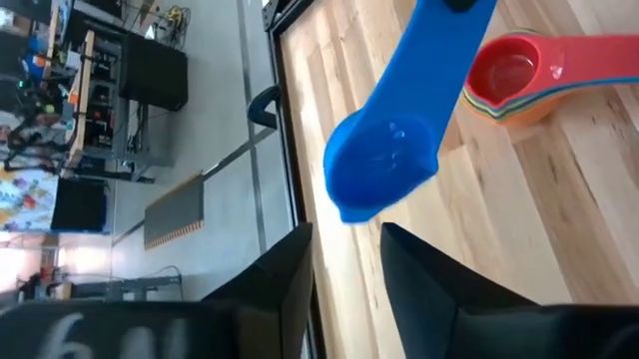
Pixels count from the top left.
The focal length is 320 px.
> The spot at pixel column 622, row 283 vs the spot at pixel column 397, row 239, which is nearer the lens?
the spot at pixel column 397, row 239
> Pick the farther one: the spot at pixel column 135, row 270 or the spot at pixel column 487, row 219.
the spot at pixel column 135, row 270
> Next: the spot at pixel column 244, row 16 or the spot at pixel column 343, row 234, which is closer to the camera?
the spot at pixel column 343, row 234
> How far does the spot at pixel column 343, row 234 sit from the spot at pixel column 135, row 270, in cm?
425.5 cm
